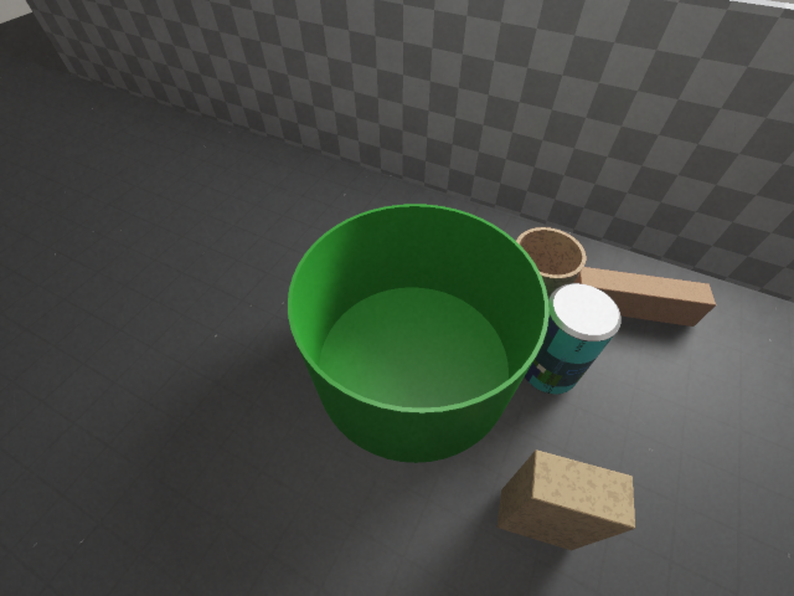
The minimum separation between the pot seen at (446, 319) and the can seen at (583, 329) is 0.8cm.
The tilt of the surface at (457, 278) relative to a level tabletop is 89°.
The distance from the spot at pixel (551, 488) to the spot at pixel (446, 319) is 26.1cm.
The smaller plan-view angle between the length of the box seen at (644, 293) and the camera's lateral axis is 11°.
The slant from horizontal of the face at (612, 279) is 0°.
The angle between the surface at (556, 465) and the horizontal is 0°.
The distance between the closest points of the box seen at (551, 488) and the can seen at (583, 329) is 11.3cm.
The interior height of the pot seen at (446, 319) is 13.7cm.
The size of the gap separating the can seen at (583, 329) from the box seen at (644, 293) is 6.6cm.
